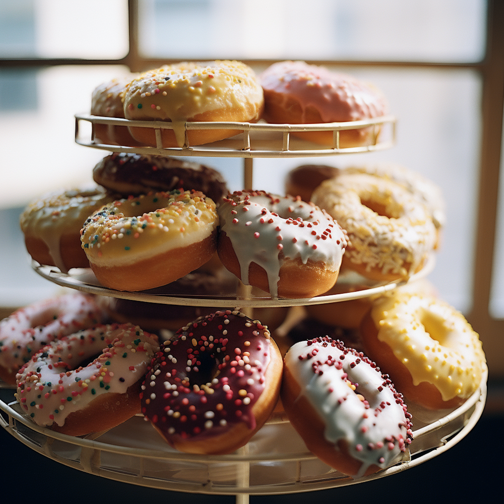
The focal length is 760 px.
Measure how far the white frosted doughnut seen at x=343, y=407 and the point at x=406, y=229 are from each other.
5.5 inches
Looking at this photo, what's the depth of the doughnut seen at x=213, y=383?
17.7 inches
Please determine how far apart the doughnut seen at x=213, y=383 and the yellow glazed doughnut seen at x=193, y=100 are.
6.7 inches
